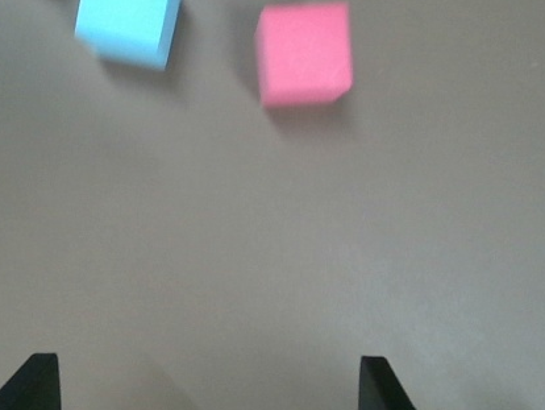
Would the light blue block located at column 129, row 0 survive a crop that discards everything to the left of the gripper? no
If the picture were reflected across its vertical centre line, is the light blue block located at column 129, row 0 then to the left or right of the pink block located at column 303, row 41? right
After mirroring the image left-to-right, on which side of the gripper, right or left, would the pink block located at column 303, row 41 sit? left
